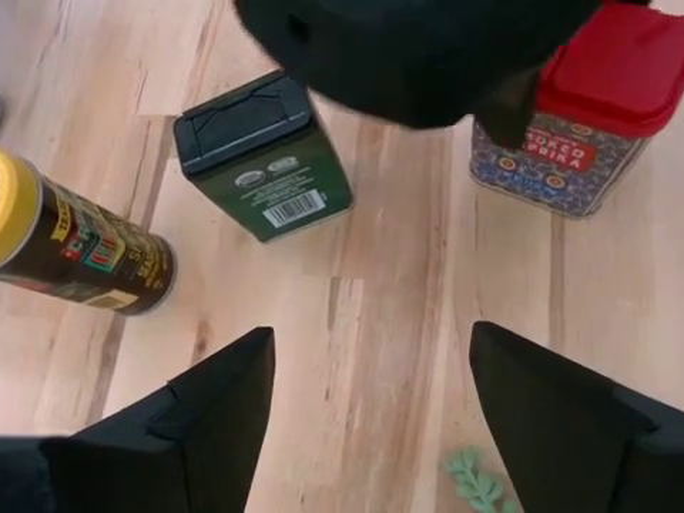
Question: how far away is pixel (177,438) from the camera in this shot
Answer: 6 centimeters

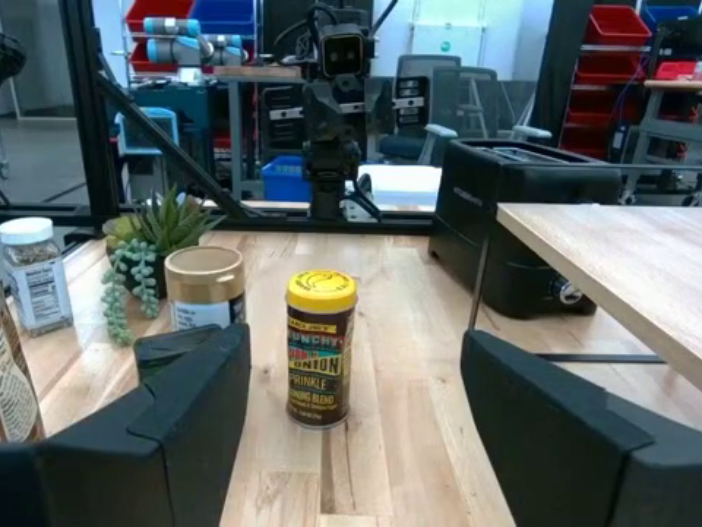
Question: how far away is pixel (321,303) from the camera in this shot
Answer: 31 centimeters

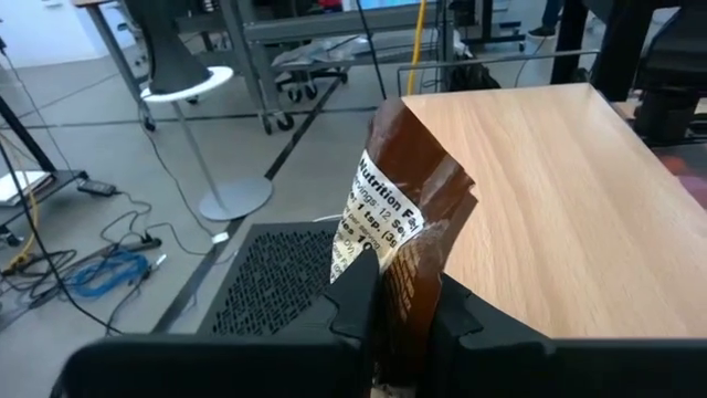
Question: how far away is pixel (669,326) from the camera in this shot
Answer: 16 centimeters

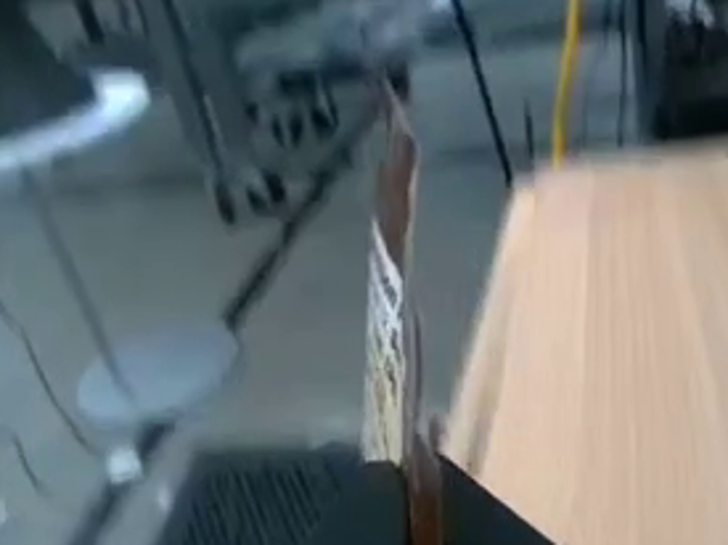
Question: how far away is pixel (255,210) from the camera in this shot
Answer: 269 centimeters

